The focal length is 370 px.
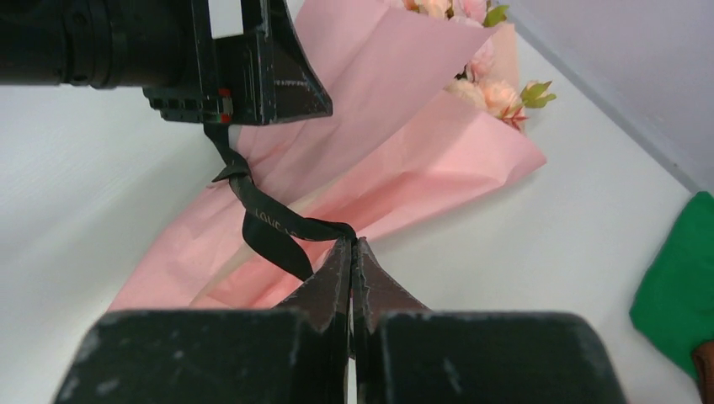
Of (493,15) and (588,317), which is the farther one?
(493,15)

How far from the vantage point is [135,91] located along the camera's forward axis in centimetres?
38.0

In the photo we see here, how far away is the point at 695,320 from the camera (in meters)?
0.387

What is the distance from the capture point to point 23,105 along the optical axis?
36.2cm

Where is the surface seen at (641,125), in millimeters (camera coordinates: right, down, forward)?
(360, -97, 453)

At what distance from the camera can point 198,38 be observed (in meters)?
0.198

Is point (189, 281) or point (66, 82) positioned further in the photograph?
point (189, 281)

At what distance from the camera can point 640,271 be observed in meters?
0.409

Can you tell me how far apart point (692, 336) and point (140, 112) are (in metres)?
0.626

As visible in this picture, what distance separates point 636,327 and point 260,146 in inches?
17.32

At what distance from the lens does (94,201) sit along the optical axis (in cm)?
34.9

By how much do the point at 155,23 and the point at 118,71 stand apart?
3.1 cm

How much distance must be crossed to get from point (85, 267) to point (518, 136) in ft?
1.392

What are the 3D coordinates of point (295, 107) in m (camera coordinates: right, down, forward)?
(-0.039, -0.064, 0.241)

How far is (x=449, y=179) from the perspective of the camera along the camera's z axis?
1.108 feet

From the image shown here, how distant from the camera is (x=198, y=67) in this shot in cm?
20.3

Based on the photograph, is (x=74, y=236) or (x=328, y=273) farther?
(x=74, y=236)

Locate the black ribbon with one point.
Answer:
[270,227]
